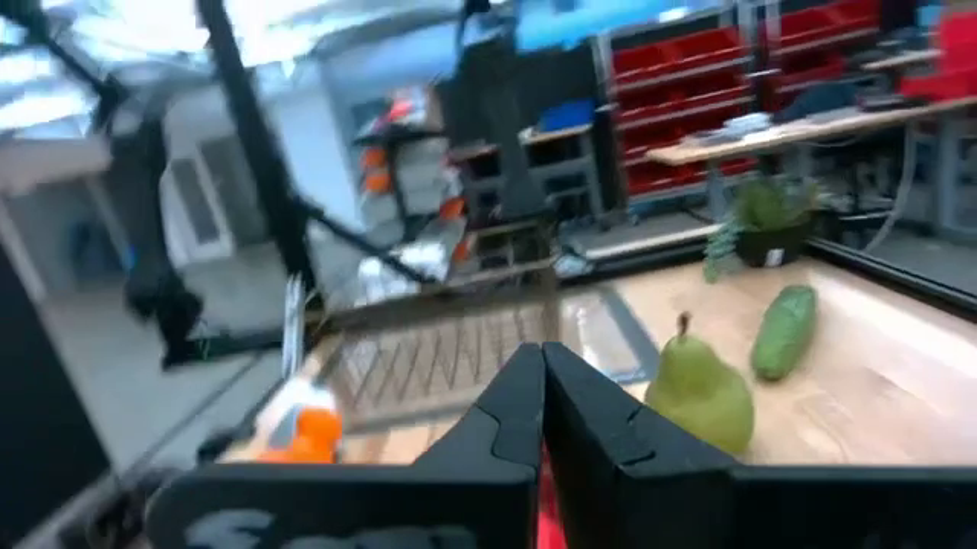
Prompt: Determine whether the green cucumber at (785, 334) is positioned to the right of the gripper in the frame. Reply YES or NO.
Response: YES

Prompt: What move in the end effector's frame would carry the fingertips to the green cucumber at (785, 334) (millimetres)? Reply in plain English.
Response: Shift 247 millimeters right, 142 millimeters down and 288 millimeters forward.

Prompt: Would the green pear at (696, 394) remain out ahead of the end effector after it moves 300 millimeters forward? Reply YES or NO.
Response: NO

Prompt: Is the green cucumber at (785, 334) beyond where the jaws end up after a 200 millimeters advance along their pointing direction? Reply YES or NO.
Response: YES

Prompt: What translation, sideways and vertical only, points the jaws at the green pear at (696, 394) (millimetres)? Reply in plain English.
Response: You'd go 125 millimeters right and 130 millimeters down.

